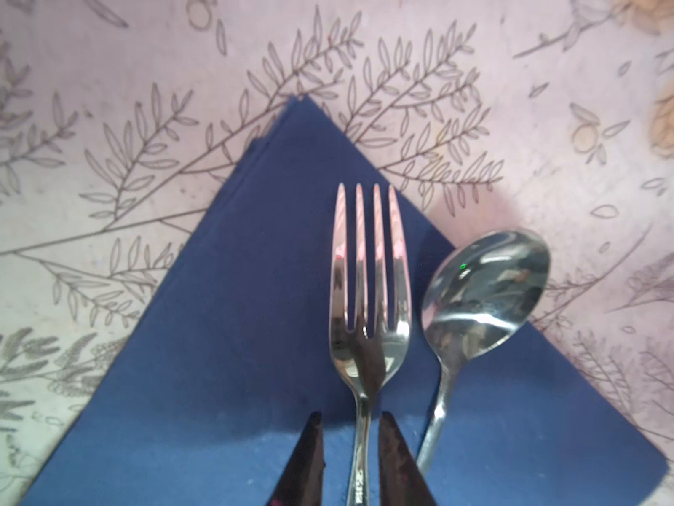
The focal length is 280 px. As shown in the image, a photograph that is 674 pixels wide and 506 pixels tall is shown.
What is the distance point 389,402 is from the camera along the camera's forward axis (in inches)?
3.85

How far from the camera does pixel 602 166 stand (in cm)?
8.4

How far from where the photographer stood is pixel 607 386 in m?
0.102

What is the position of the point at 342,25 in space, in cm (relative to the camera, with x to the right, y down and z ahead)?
(0.2, -5.5, 7.6)

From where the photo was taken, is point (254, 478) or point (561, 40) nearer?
point (561, 40)

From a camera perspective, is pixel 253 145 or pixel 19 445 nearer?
pixel 253 145

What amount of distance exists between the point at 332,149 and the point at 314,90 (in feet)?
0.050

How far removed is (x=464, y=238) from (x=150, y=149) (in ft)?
0.310

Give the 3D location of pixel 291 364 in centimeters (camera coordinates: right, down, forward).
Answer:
(-1.5, 3.5, 9.4)

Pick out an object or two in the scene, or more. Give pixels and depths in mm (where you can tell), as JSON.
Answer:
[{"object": "spoon", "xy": [485, 284]}, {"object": "napkin", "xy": [231, 328], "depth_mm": 91}, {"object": "fork", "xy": [370, 358], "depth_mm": 83}]

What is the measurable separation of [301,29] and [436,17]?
3.5 cm

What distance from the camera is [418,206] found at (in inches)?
3.39

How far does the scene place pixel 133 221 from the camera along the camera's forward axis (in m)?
0.086

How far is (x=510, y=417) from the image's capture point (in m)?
0.101

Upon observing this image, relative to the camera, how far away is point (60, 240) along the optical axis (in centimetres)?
8.7

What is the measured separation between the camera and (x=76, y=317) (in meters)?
0.092

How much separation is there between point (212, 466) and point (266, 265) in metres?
0.075

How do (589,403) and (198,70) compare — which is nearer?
(198,70)
